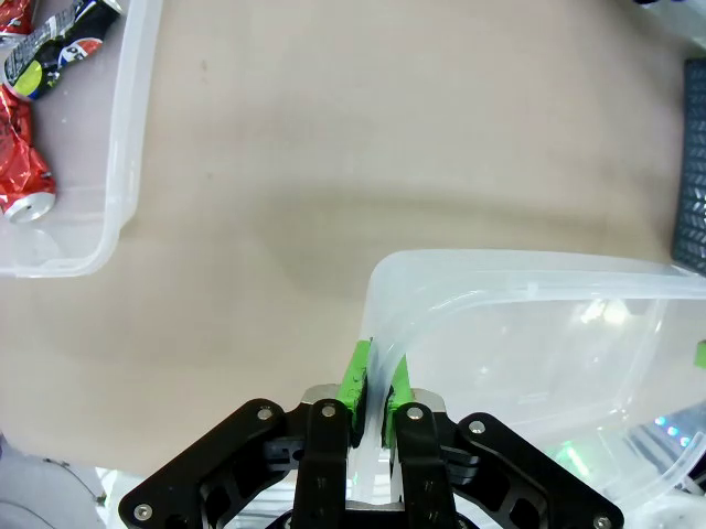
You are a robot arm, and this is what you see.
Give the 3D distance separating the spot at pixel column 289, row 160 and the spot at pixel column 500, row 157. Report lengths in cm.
roughly 18.9 cm

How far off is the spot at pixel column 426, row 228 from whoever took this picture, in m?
Approximately 0.349 m.

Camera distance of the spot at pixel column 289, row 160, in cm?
31.5 cm from the camera.

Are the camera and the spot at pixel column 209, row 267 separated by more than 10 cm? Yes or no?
yes

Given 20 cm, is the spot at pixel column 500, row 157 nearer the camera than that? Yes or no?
no

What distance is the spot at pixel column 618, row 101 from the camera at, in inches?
I'd estimate 13.4 in.

